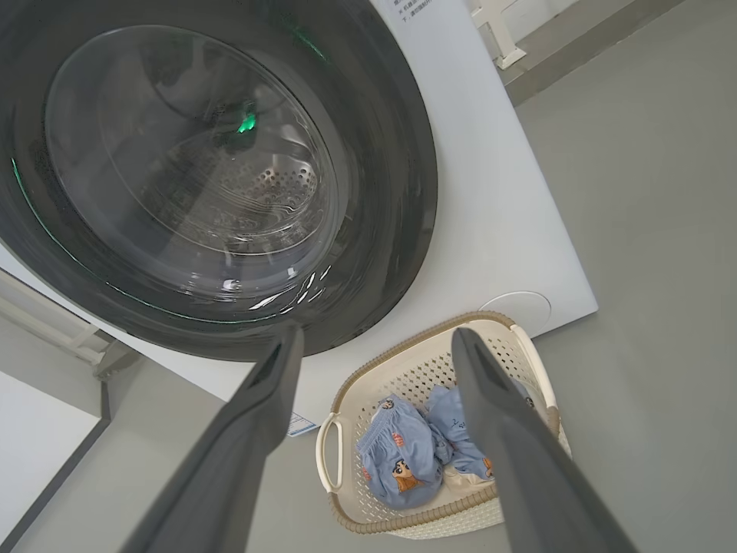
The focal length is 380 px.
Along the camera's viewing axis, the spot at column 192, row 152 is 40 centimetres out.
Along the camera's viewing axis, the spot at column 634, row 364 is 45 centimetres out.
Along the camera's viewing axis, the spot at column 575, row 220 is 65 centimetres out.
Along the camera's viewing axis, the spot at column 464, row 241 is 43 centimetres out.
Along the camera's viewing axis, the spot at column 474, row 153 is 36 centimetres out.
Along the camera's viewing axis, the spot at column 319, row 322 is 46 centimetres out.
